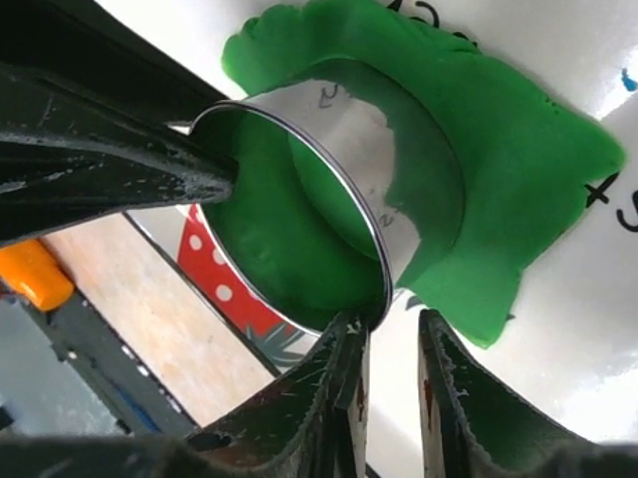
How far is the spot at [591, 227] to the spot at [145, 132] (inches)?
4.1 inches
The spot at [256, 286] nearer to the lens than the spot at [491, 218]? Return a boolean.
false
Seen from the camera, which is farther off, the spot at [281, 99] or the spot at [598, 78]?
the spot at [281, 99]
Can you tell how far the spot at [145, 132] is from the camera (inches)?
5.5 inches
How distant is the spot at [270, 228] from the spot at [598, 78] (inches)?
4.1 inches
